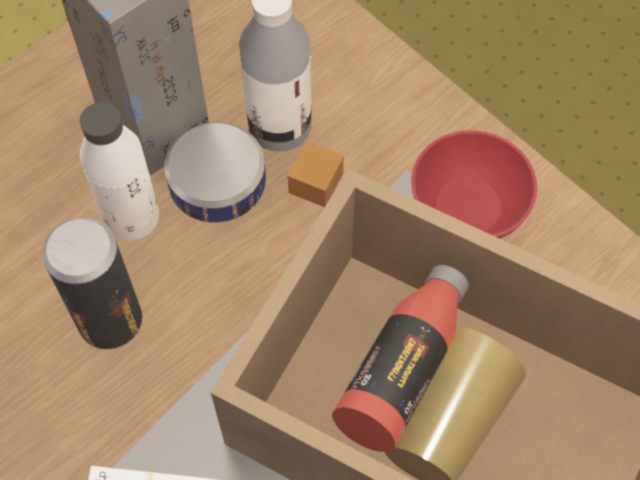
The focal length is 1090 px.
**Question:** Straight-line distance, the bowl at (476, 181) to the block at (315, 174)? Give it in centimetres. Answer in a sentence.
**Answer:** The distance is about 14.1 cm.

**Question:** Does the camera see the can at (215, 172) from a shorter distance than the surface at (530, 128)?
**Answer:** Yes.

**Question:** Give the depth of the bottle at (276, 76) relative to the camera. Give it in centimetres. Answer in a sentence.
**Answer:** The bottle at (276, 76) sits about 87.1 cm away.

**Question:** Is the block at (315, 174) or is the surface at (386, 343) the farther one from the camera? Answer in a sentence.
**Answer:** The block at (315, 174), it's more distant.

